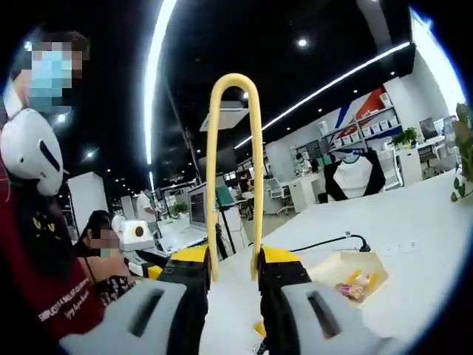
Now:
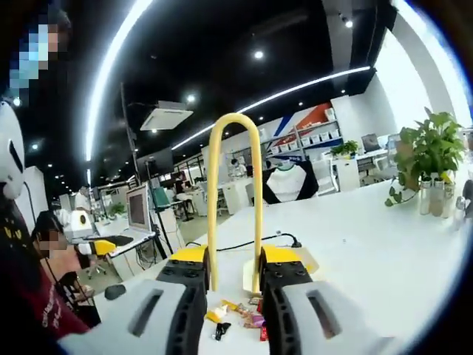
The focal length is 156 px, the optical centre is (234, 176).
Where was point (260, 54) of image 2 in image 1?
[303, 42]
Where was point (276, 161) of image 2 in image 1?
[340, 155]
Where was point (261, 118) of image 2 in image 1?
[320, 110]
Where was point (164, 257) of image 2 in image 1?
[224, 256]
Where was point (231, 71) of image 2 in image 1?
[281, 64]
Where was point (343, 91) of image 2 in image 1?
[392, 73]
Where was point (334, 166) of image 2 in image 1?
[397, 156]
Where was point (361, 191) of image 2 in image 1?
[426, 184]
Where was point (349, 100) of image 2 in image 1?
[400, 82]
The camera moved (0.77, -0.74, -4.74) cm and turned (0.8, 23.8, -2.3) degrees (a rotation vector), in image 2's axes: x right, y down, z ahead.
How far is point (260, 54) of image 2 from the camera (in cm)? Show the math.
In image 1: (303, 42)
Lens distortion: too large to triangulate
Depth by eye ≈ 202.7 cm
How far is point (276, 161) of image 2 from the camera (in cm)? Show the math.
In image 1: (340, 155)
Lens distortion: too large to triangulate
Depth by eye ≈ 503.8 cm
